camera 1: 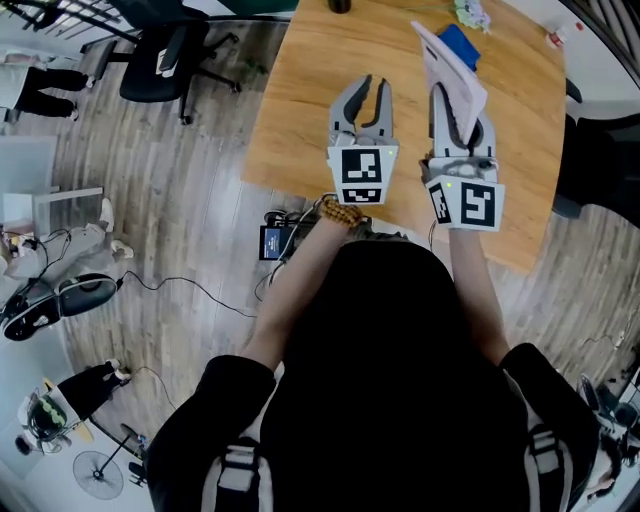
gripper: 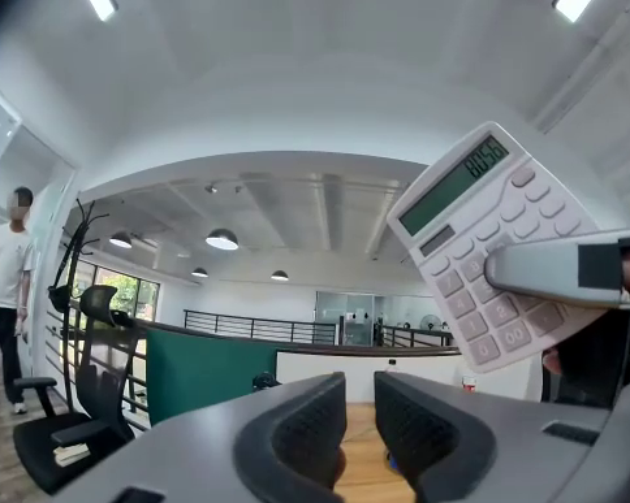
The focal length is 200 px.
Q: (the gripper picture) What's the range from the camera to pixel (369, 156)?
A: 45.5 inches.
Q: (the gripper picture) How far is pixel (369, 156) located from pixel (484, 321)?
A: 49.8 inches.
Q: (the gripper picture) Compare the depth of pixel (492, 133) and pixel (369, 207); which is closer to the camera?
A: Pixel (492, 133).
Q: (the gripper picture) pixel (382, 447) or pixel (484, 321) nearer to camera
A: Pixel (484, 321).
